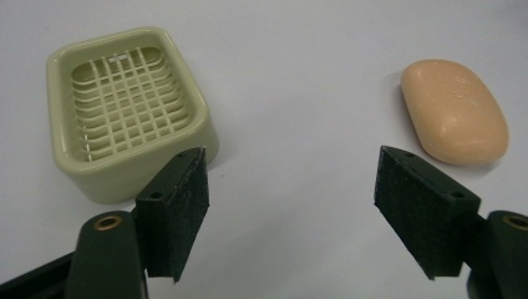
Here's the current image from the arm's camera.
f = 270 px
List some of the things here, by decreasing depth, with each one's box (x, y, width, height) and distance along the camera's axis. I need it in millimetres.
- green plastic basket: [47, 27, 171, 176]; 183 mm
- orange soap bar: [401, 60, 108, 106]; 168 mm

